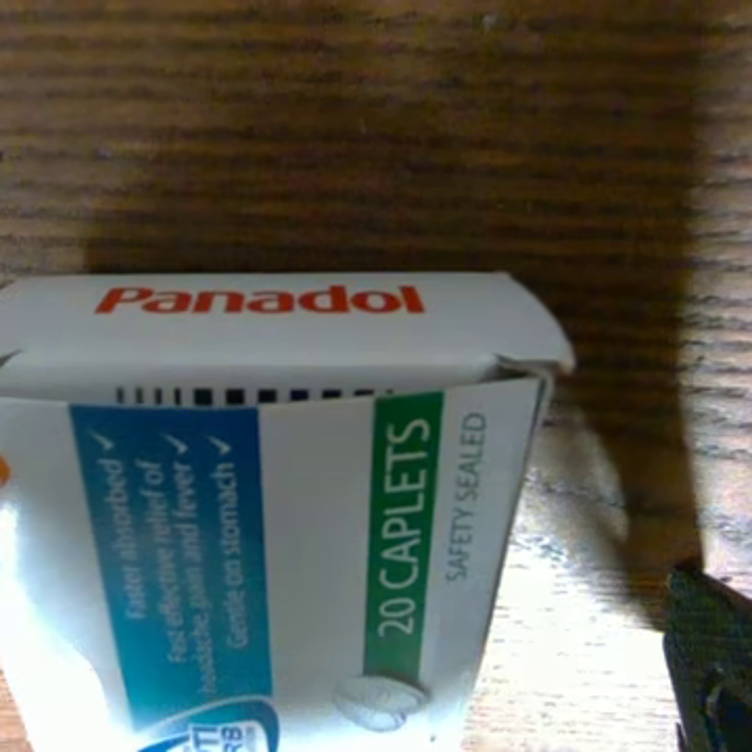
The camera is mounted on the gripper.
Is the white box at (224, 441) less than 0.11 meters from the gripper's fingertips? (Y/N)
Y
